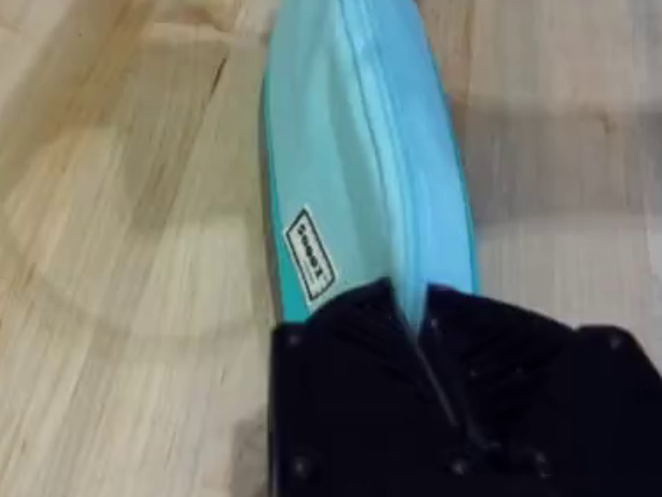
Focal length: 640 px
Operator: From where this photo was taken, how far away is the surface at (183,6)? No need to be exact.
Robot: 37 cm.
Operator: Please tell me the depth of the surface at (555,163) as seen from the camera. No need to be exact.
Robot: 35 cm.
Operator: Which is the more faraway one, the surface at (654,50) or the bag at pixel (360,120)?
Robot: The surface at (654,50).
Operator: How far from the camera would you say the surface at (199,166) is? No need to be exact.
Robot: 32 cm.
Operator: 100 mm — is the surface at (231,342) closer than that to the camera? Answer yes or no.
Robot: No.
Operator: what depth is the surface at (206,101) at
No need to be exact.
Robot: 34 cm.
